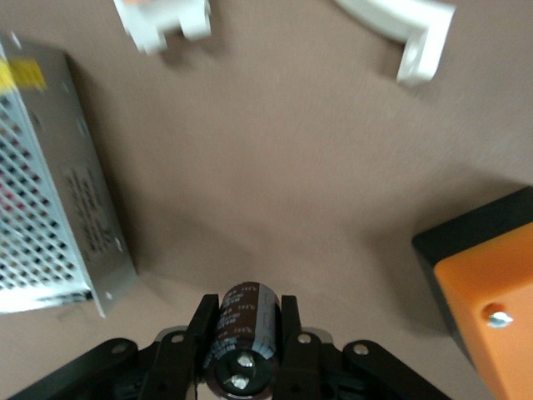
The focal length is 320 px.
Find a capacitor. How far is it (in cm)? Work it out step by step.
Pixel: (241, 366)
Endpoints: (213, 340), (276, 340)
Size in the image = 276 - 213 = 63 px
True size ≈ 2.4 cm
Depth = focal length · true size / size in the image = 320 · 2.4 / 63 = 12.2 cm
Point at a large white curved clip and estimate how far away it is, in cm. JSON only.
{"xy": [415, 22], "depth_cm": 12.5}
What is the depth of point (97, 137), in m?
0.16
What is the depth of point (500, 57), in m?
0.14
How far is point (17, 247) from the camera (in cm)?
14.3
